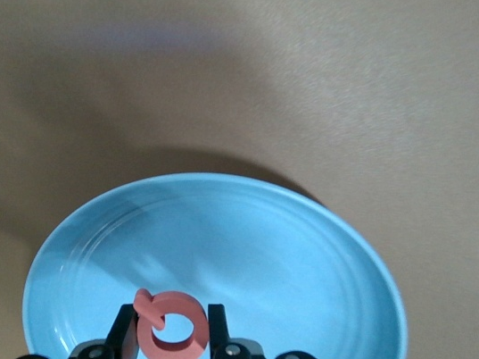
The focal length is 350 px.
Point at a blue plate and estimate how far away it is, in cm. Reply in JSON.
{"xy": [240, 243], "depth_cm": 17.4}
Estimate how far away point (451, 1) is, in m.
0.132
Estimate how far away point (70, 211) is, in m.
0.184
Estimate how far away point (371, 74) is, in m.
0.144
